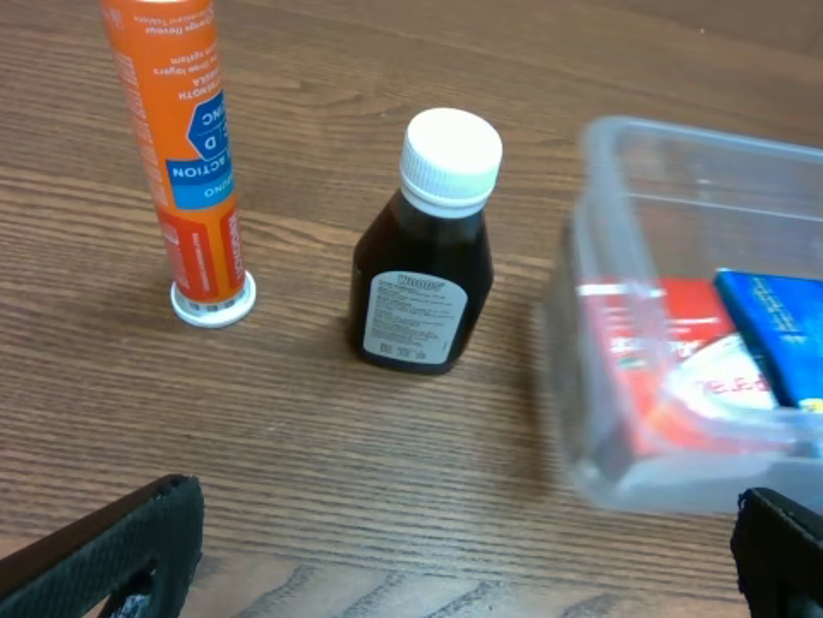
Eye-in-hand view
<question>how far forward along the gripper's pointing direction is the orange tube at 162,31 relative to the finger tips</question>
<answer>The orange tube at 162,31: 9 cm.</answer>
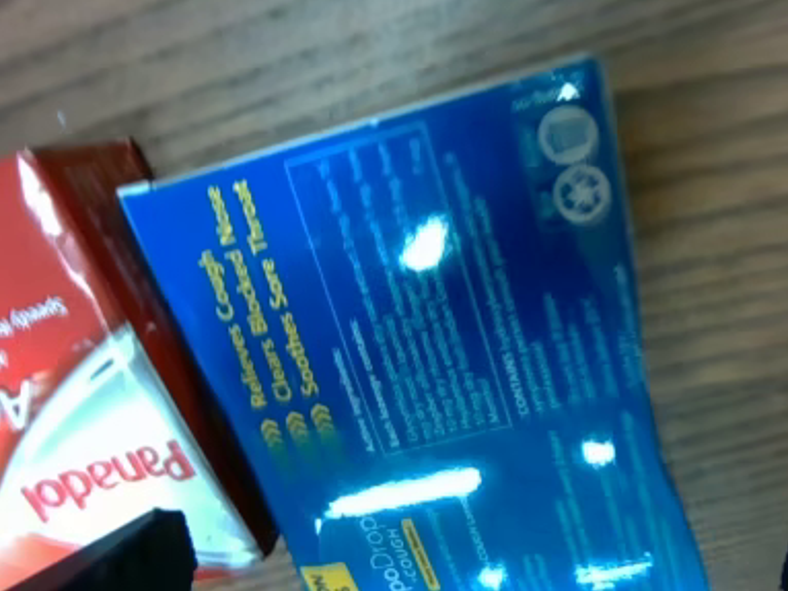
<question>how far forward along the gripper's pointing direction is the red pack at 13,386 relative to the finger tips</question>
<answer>The red pack at 13,386: 3 cm.</answer>
